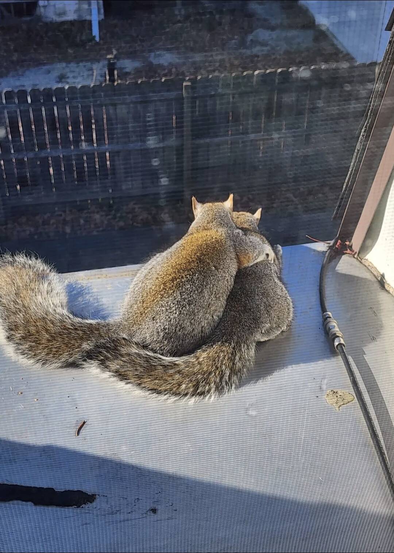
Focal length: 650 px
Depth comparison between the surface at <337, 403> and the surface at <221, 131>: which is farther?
The surface at <221, 131>

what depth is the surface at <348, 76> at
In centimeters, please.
97.5 centimeters

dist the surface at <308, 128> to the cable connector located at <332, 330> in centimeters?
36.6 centimeters

